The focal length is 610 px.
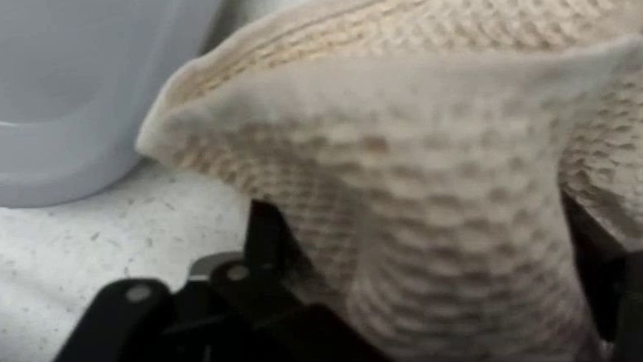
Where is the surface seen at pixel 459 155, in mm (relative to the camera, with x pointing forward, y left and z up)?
(105, -23, 4)

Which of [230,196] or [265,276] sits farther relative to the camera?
[230,196]

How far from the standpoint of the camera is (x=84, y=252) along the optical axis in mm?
206

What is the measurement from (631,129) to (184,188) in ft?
0.409

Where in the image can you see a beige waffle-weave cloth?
(449, 141)

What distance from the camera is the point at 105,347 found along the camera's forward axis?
96 mm

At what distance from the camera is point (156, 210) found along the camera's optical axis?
0.640 ft

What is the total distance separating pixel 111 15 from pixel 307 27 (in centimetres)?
5.9

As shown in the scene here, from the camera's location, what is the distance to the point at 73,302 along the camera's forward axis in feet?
0.716

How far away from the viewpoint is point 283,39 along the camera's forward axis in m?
0.134

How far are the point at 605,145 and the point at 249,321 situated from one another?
99 millimetres

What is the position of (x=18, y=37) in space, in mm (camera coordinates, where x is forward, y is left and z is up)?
(163, 83, 39)

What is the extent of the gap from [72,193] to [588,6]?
139 millimetres

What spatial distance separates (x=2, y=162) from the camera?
6.80 inches

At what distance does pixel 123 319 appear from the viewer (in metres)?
0.103

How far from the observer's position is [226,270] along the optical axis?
12.2cm

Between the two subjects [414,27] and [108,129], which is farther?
[108,129]

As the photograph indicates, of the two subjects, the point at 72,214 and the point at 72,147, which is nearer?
the point at 72,147
